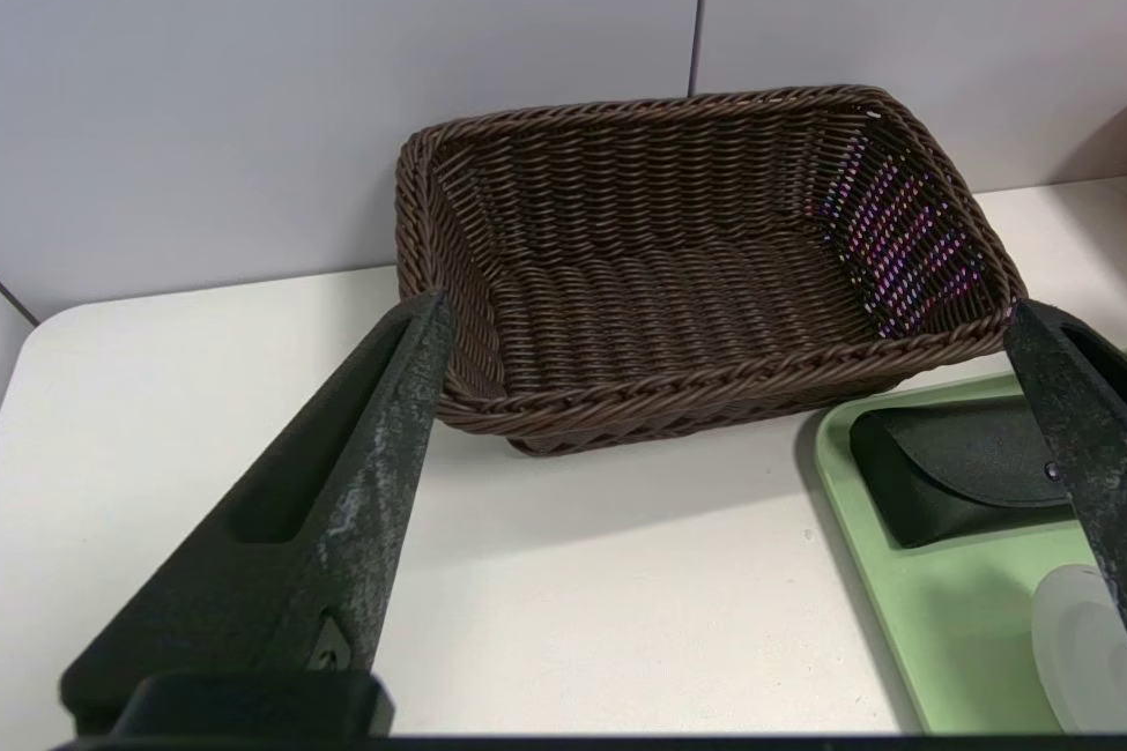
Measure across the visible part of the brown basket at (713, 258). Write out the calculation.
True size ≈ 18.8 cm
Opposite edges: (683, 98), (731, 423)
Size in pixels = √((731 − 683)² + (423 − 98)²) = 329 px
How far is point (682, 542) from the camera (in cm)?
38.2
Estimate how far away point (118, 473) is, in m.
0.386
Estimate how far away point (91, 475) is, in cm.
38.4
